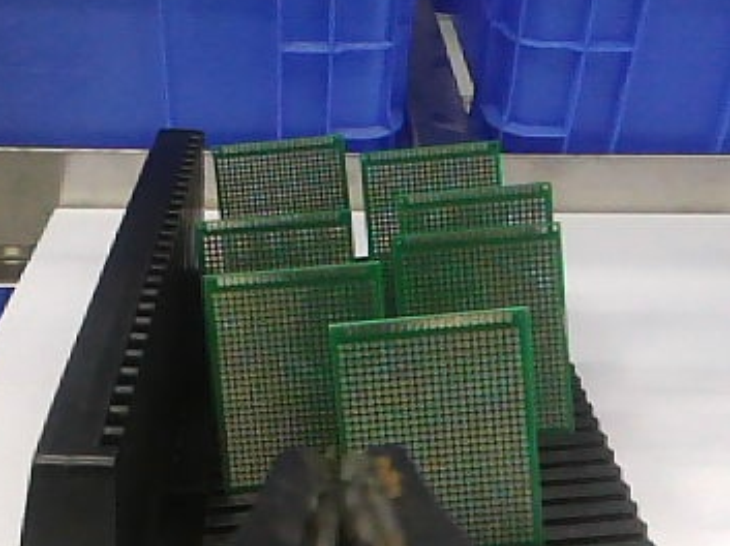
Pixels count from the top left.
Of the pair the point at x=697, y=69 and the black slotted rack at x=116, y=435, the one farther out is the point at x=697, y=69.
Of the pair the point at x=94, y=532 and the point at x=633, y=309, the one farther out is the point at x=633, y=309.
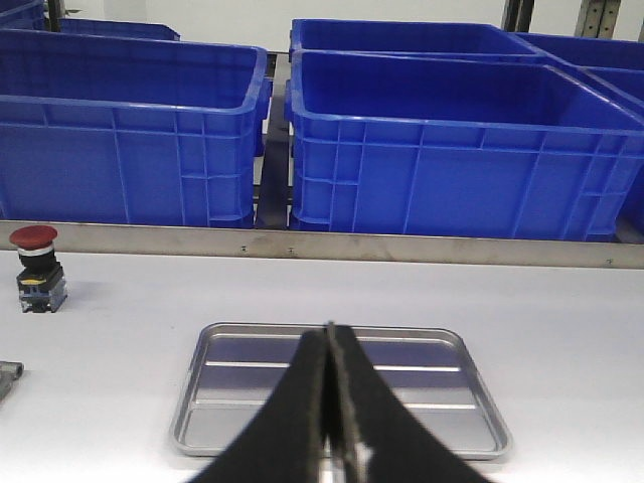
Of the pair the point at x=464, y=435 and the point at x=467, y=316, the one farther out is the point at x=467, y=316.
Of the pair the tray at x=421, y=388 and the point at x=164, y=48, the one farther out is the point at x=164, y=48.
